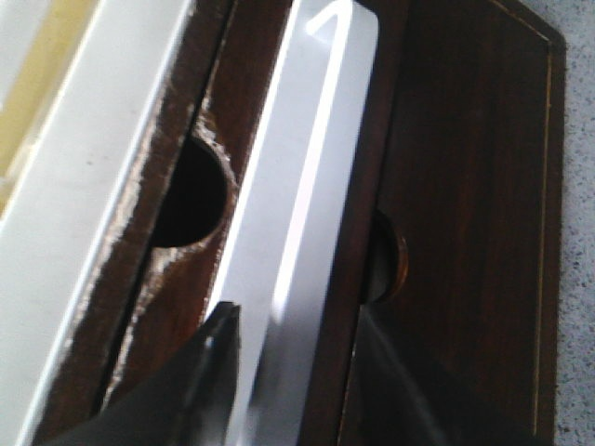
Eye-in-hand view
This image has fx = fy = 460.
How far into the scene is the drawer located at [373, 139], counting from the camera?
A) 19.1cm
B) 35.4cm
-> A
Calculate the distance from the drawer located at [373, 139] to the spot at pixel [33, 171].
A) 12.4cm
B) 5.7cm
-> A
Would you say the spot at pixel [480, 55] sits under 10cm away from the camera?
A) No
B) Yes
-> A
